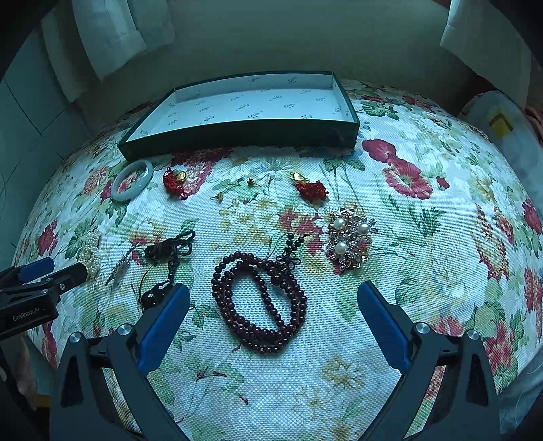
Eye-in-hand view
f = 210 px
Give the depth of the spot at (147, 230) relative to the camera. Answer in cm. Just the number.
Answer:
18.2
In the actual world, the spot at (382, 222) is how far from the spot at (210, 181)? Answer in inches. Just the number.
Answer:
6.8
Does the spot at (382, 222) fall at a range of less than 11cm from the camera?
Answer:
Nope
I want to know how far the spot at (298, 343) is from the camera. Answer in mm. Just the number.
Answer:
122
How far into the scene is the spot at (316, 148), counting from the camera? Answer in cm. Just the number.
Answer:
22.4
